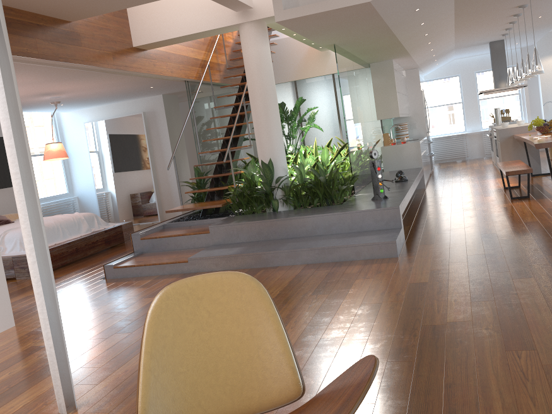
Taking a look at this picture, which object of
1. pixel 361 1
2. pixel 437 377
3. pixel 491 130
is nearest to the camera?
pixel 437 377

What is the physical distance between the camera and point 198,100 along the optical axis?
8668mm

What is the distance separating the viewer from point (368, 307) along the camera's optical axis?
12.3 feet

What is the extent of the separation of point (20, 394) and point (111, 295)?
6.86ft

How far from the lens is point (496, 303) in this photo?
3.46 m

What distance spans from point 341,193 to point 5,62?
13.8 ft

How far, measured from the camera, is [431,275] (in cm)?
428

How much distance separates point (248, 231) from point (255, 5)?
2558 millimetres

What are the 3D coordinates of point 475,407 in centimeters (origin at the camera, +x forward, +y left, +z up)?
(229, -82, -82)

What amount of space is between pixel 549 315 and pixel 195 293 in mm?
2133

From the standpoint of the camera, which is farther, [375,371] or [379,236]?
[379,236]

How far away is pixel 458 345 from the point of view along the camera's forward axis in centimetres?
292

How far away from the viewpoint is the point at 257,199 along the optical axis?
652cm

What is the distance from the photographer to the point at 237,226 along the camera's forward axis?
240 inches

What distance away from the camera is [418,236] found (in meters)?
5.75

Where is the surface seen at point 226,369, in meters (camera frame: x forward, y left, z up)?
(1.95, 0.17, -0.56)

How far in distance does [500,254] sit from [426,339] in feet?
6.09

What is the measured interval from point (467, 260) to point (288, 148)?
202 inches

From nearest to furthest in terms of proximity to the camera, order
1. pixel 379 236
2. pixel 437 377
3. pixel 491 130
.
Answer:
1. pixel 437 377
2. pixel 379 236
3. pixel 491 130

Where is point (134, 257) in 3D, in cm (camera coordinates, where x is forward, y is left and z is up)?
(635, 159, -56)

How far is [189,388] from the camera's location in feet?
6.29

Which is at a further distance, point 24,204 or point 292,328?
point 292,328

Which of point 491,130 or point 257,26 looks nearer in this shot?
point 257,26
